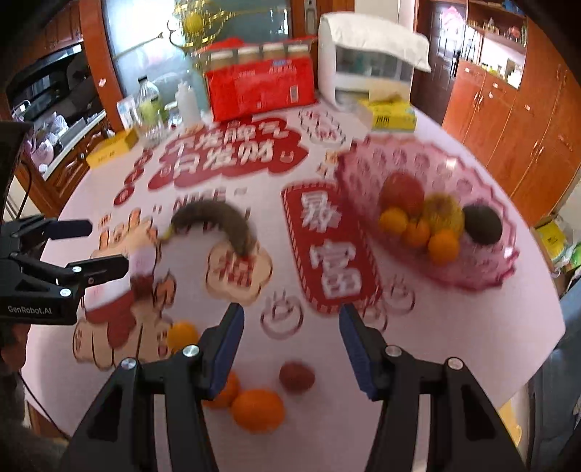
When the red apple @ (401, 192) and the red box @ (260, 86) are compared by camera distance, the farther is the red box.
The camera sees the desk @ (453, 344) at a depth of 19cm.
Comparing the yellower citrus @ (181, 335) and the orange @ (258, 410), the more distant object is the yellower citrus.
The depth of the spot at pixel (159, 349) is 20cm.
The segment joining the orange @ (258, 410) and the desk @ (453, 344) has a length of 22cm.
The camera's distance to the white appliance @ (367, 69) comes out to 41cm.
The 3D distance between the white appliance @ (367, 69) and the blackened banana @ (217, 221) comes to 54cm.
